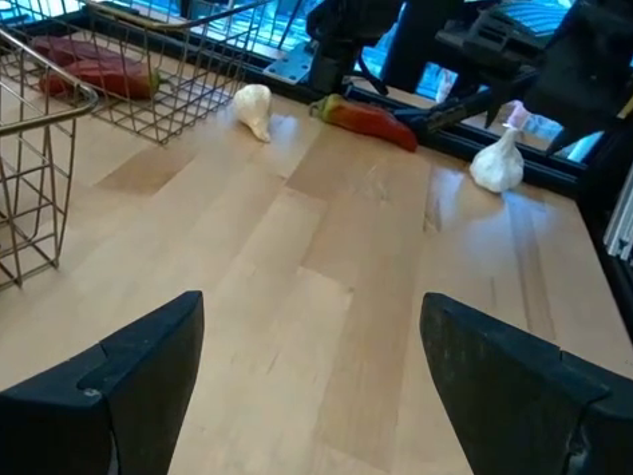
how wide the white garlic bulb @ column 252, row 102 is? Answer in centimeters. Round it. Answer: 4cm
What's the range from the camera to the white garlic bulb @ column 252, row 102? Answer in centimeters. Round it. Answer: 49cm
